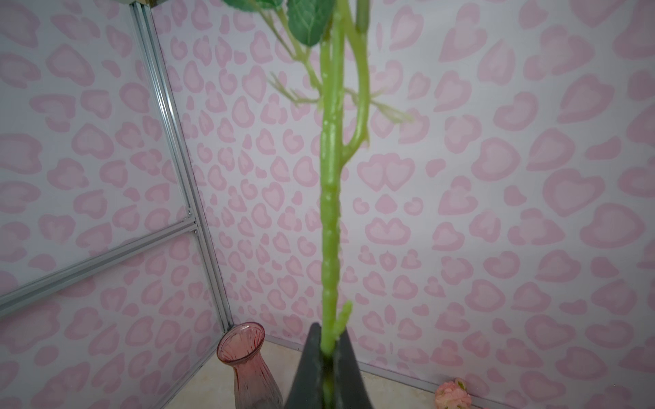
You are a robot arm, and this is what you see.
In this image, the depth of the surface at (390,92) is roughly 45.3 centimeters.
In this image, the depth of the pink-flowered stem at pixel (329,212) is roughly 7.3 centimeters.
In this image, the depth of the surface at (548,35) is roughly 34.4 centimeters.
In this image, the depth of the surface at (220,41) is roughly 56.1 centimeters.
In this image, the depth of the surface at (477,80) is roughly 39.3 centimeters.
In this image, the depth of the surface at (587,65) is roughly 33.5 centimeters.
